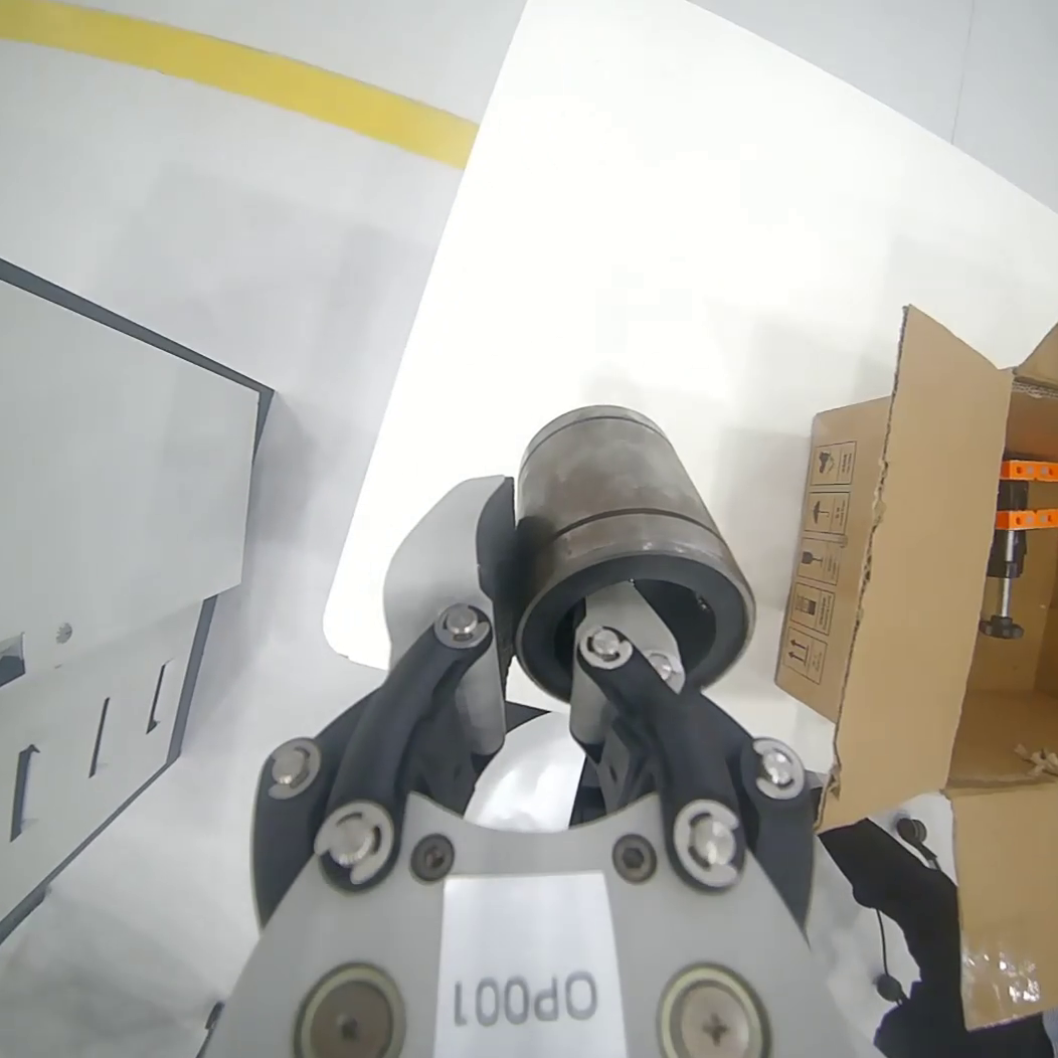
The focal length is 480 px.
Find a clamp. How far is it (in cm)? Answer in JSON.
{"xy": [1016, 524], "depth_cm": 38.2}
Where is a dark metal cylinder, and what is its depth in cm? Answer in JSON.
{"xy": [621, 503], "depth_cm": 10.9}
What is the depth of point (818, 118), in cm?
39.0
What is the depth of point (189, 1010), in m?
0.963
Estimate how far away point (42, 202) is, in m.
0.807
